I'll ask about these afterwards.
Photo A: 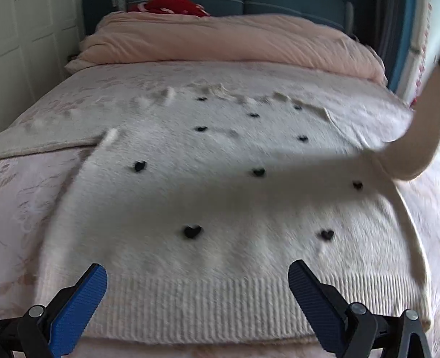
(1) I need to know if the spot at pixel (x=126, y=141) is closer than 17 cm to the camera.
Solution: No.
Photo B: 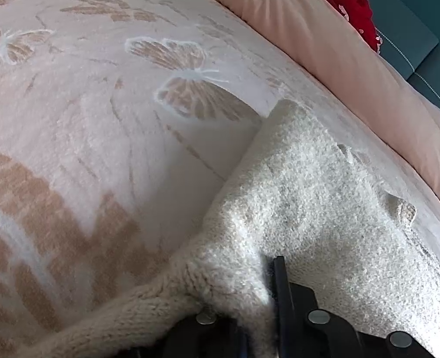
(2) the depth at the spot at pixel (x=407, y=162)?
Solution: ~60.6 cm.
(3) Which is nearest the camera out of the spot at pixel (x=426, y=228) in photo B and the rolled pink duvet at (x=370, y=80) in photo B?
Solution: The spot at pixel (x=426, y=228) in photo B.
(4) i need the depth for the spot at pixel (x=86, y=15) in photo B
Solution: ~17.7 cm.
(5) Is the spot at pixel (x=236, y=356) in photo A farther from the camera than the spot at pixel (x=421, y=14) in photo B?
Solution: No.
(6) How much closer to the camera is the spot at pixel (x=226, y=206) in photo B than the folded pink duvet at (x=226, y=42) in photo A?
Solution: 66.7 cm.
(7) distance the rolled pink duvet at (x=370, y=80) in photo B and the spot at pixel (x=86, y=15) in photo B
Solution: ~59.0 cm.
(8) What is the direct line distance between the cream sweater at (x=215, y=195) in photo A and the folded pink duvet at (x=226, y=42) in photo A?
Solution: ~77.2 cm.
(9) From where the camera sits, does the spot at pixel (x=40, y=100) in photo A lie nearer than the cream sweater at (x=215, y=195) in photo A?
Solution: No.
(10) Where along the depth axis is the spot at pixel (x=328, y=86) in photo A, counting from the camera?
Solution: ~73.9 cm.
